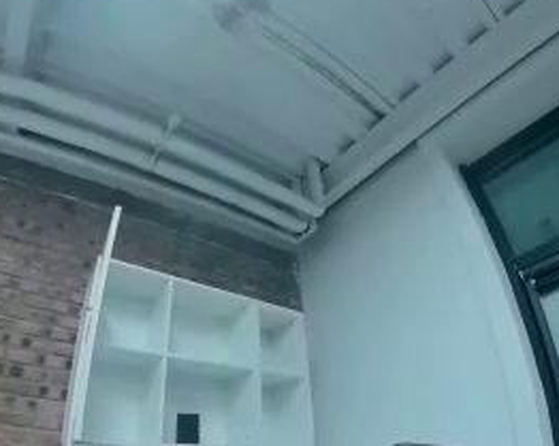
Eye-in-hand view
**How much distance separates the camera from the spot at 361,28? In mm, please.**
1522

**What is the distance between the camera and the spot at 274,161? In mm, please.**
2124

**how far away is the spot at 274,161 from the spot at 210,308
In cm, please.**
109.8

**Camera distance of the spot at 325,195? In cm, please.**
204.8

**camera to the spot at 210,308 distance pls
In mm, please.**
1410

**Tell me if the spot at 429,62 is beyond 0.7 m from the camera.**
Yes.

